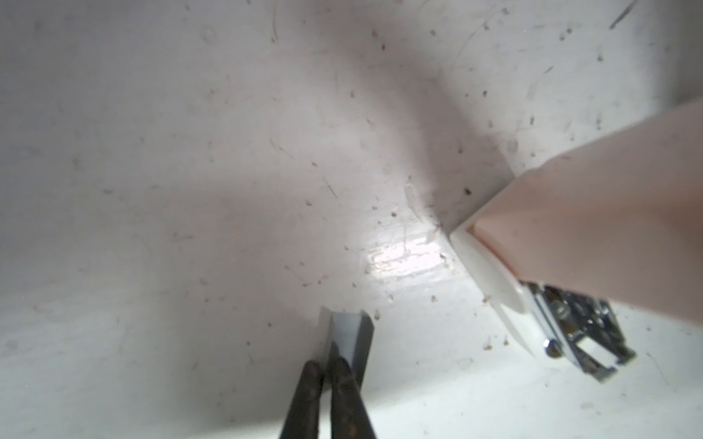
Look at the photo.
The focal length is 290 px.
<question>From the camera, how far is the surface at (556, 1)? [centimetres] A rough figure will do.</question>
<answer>8</answer>
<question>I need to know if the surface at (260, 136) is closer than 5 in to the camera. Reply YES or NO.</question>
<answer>YES.</answer>
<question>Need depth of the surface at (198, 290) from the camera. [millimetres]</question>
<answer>83</answer>
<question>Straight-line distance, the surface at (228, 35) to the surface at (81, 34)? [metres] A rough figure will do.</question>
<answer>0.03</answer>
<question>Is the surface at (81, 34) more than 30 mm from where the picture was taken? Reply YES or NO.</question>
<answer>YES.</answer>
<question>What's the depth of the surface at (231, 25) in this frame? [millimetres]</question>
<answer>67</answer>
